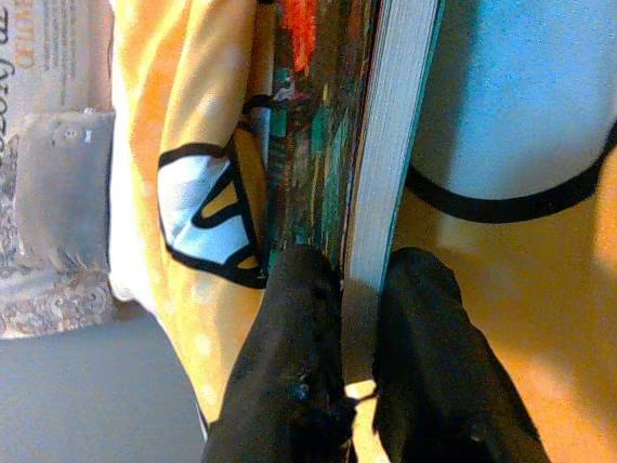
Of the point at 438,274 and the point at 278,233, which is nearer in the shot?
the point at 438,274

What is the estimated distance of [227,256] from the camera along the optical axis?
206 mm

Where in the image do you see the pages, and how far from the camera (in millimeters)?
[396,139], 72 millimeters

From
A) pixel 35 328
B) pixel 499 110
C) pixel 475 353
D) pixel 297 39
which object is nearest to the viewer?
pixel 475 353

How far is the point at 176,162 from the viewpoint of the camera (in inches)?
7.83

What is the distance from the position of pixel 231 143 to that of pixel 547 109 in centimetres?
14.4

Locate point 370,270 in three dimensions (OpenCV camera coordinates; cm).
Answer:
(1.1, 0.7, 7.8)

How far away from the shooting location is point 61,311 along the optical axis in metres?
1.004

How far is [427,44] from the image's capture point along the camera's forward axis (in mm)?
68

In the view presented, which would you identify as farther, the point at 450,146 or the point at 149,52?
the point at 149,52

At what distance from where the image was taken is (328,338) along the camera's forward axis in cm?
6.8

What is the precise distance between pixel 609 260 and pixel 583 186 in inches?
0.66

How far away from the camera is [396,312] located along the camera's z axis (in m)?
0.074

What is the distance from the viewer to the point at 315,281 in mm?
75

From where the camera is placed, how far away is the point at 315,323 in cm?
6.8

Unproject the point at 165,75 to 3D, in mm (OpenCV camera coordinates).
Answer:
(-75, -82, 228)

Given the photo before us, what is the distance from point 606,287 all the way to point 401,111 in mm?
62

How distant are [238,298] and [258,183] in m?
0.056
